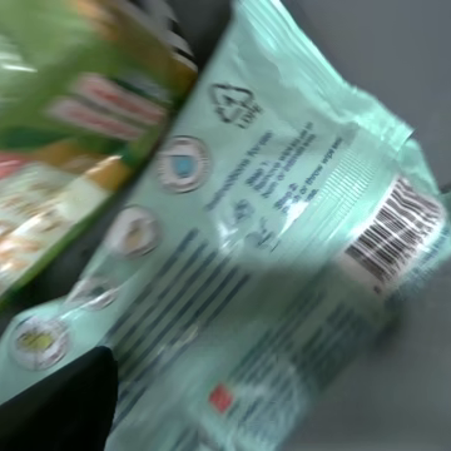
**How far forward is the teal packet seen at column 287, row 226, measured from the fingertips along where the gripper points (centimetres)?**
1.4

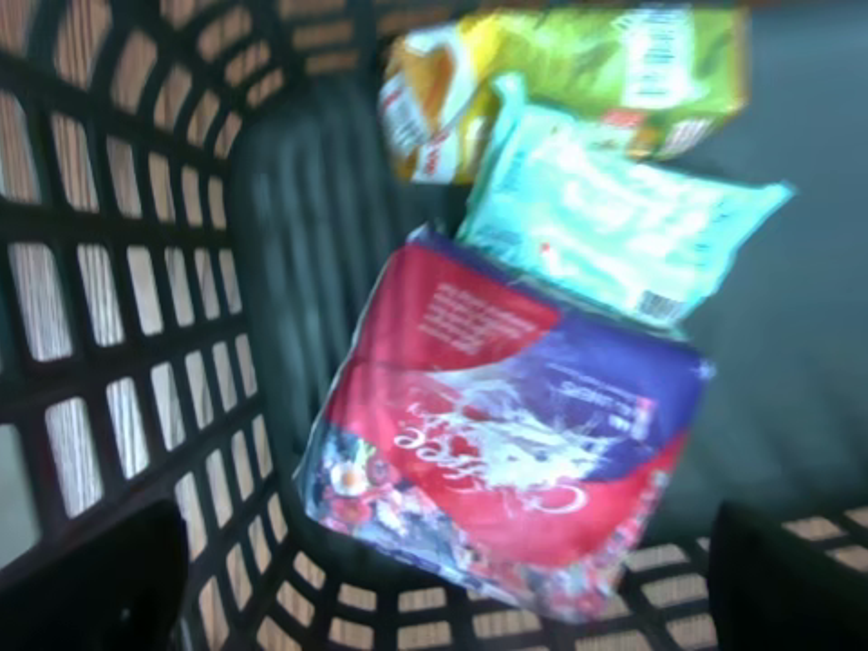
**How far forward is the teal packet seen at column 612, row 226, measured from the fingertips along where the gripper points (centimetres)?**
16.4

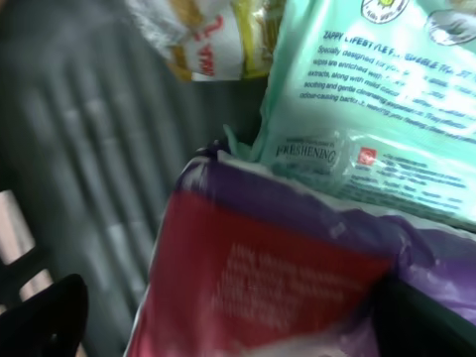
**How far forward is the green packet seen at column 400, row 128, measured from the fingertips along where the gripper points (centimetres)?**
2.0

